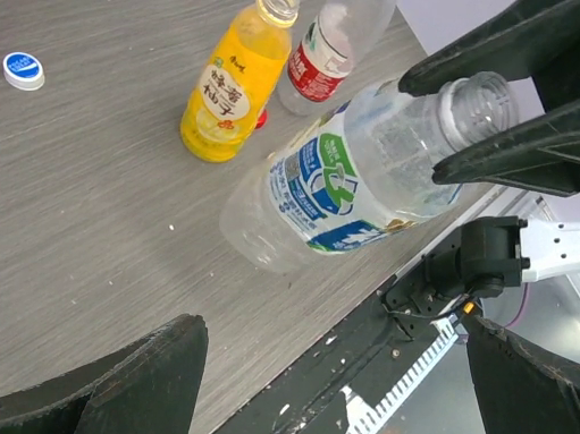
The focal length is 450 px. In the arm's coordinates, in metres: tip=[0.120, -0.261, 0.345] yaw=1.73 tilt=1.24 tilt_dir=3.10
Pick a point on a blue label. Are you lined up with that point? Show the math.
Blue label: at (22, 65)
Where the gripper would land if lowered straight down: (166, 385)
Offset right in the picture ≈ -0.162 m
Offset up in the picture ≈ 0.279 m
Picture right, in the arm's axes = (cos(yaw), sin(yaw)) = (cos(1.73), sin(1.73)) = (-0.159, 0.987)
Picture up, in the arm's axes = (-sin(yaw), cos(yaw)) = (-0.987, -0.159)
Move = offset right × picture right + offset up × picture up = -0.162 × (-0.159, 0.987) + 0.279 × (-0.987, -0.159) = (-0.250, -0.204) m
Target = tip + move = (0.120, -0.261) + (-0.250, -0.204) = (-0.130, -0.465) m
Distance to move = √((-0.250)² + (-0.204)²) = 0.323 m
Lined up (within 0.02 m)? 0.323 ≥ 0.02, so no
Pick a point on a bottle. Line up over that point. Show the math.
Bottle: at (238, 78)
Where the gripper would land if lowered straight down: (166, 385)
Offset right in the picture ≈ 0.004 m
Offset up in the picture ≈ 0.241 m
Picture right, in the arm's axes = (cos(yaw), sin(yaw)) = (cos(1.73), sin(1.73)) = (-0.159, 0.987)
Picture up, in the arm's axes = (-sin(yaw), cos(yaw)) = (-0.987, -0.159)
Move = offset right × picture right + offset up × picture up = 0.004 × (-0.159, 0.987) + 0.241 × (-0.987, -0.159) = (-0.239, -0.034) m
Target = tip + move = (0.120, -0.261) + (-0.239, -0.034) = (-0.119, -0.295) m
Distance to move = √((-0.239)² + (-0.034)²) = 0.241 m
Lined up before moving (within 0.02 m)? 0.241 ≥ 0.02, so no
